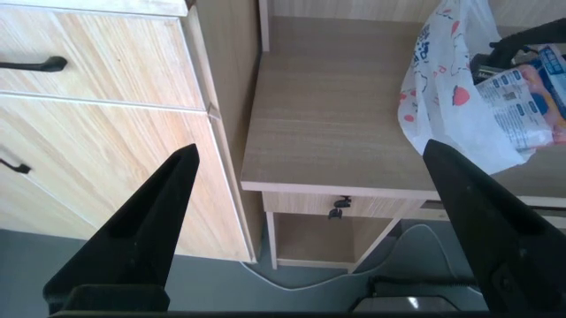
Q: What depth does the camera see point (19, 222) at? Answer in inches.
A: 37.5 in
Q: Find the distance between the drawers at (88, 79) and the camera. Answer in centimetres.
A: 36.7 cm
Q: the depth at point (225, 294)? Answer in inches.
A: 40.4 in
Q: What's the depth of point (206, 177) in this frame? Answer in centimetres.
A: 53.7 cm
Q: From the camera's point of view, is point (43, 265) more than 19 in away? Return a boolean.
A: True
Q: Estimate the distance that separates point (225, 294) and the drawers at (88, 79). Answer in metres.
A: 0.859 m
